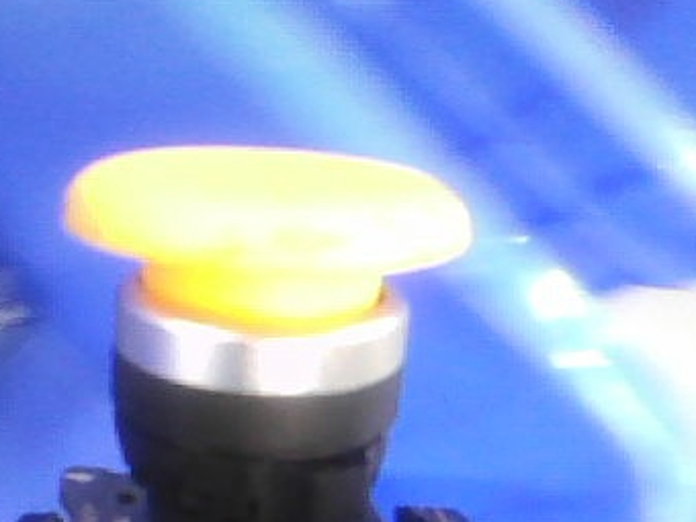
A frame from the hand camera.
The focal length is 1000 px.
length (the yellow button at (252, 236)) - 3.6 cm
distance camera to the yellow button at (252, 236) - 8.6 cm
